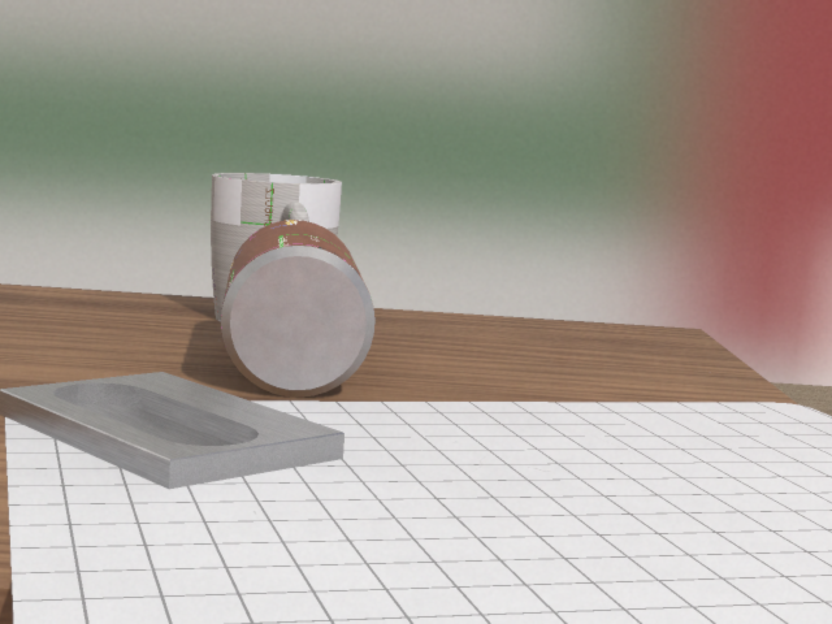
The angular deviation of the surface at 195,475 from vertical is 0°.
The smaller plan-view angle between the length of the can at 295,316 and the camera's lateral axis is 84°.
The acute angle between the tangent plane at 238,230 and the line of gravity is 2°.
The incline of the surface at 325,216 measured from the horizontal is 89°.
